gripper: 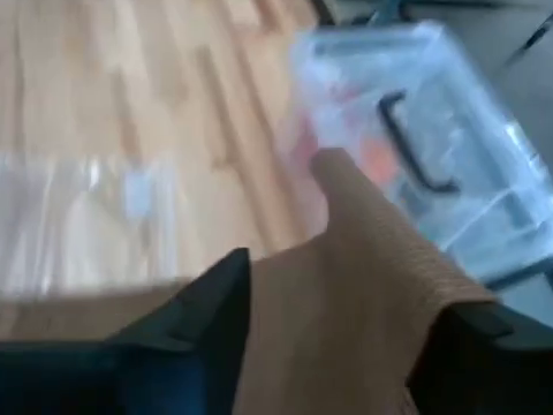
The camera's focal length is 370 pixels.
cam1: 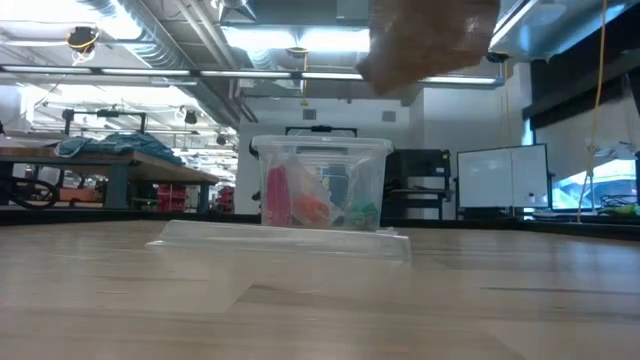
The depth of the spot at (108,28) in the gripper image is 18.6 in.
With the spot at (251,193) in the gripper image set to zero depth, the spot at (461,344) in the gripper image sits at -14.3 in.
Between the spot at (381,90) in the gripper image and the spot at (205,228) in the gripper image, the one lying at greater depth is the spot at (205,228) in the gripper image.
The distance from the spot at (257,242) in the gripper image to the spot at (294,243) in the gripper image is 1.6 in.
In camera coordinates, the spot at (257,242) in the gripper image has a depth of 15.9 in.
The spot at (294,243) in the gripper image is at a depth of 16.3 in.
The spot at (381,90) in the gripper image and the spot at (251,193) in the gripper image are 7.1 in apart.
